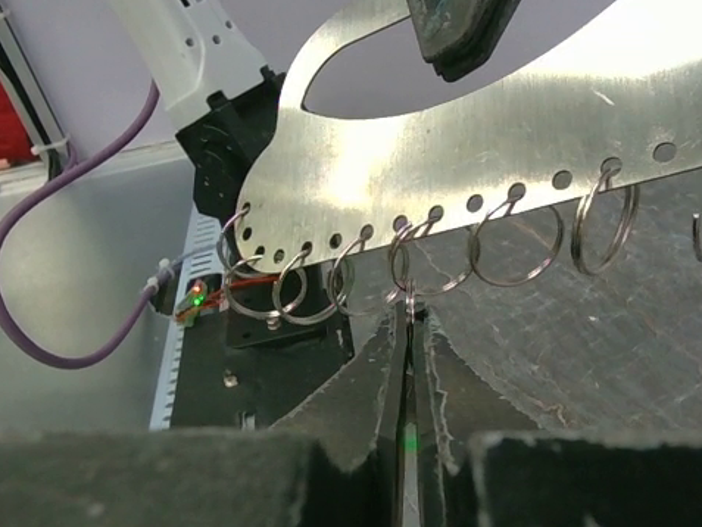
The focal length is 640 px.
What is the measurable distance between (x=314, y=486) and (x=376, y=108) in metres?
0.776

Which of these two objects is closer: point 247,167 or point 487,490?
point 487,490

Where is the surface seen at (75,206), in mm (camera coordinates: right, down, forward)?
(-283, -60, 690)

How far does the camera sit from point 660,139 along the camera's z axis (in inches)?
4.33

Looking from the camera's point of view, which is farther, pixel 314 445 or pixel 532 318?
pixel 532 318

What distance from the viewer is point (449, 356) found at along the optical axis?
109 mm

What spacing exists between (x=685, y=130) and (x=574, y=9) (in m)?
0.721

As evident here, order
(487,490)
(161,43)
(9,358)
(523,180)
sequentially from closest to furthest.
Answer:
(487,490), (523,180), (161,43), (9,358)

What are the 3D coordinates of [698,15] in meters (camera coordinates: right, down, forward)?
(0.065, -0.046, 0.111)

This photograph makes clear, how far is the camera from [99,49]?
71.2cm

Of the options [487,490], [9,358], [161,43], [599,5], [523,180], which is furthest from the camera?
[599,5]

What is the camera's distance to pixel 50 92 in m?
0.733

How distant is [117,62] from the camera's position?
0.722m

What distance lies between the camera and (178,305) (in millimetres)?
487

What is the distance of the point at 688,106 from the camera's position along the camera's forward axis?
0.354 ft

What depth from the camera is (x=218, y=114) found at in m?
0.413

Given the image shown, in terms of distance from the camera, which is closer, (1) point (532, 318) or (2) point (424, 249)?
(1) point (532, 318)

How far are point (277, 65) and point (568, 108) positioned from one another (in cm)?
66.9

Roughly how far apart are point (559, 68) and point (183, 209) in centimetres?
55.5

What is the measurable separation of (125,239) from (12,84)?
0.241 metres

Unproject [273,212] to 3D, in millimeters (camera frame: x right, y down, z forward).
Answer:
(-21, -14, 178)

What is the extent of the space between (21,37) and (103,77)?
0.277 feet

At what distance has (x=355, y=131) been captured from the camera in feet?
0.536
